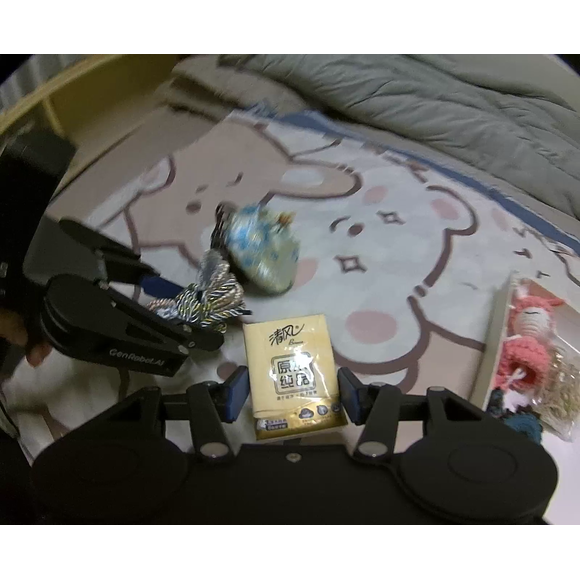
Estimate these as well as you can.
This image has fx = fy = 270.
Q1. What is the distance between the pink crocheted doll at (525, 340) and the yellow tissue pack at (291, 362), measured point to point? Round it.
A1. My estimate is 22 centimeters.

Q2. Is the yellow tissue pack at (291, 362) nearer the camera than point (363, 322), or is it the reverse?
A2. The nearer one is the yellow tissue pack at (291, 362).

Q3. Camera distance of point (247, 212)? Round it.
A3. The camera is 23 centimeters from point (247, 212).

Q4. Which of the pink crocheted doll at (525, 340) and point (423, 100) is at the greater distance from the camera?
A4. Probably point (423, 100).

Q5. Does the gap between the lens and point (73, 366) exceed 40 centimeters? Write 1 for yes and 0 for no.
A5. 0

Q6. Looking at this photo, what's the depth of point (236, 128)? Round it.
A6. I'd say 44 centimeters.

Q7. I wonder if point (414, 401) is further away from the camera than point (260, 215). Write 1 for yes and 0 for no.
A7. 0

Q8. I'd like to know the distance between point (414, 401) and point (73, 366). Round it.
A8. They're about 34 centimeters apart.

